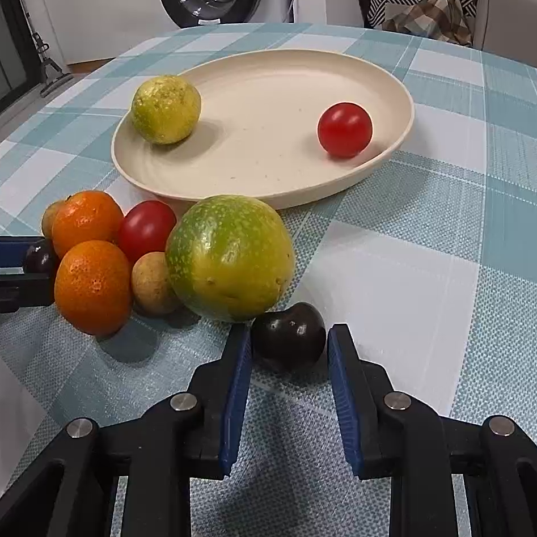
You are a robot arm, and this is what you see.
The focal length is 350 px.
Would the camera flash's light be stronger by the time it reached the red cherry tomato seen at (344, 126) than at the green melon-like fruit seen at (231, 257)?
no
When the green melon-like fruit seen at (231, 257) and the red cherry tomato seen at (344, 126) are slid together sideways, which edge of the red cherry tomato seen at (344, 126) makes contact, left or right?
left
Which side of the green melon-like fruit seen at (231, 257) is the red cherry tomato seen at (344, 126) on, right or left?
right
If the image were displayed upside down on a monitor, which of the red cherry tomato seen at (344, 126) or the green melon-like fruit seen at (231, 257) would a viewer see further down the screen?
the red cherry tomato
If a function returns true when its first argument is nearer the camera, does `check(the green melon-like fruit seen at (231, 257), the red cherry tomato seen at (344, 126))` return true?
yes
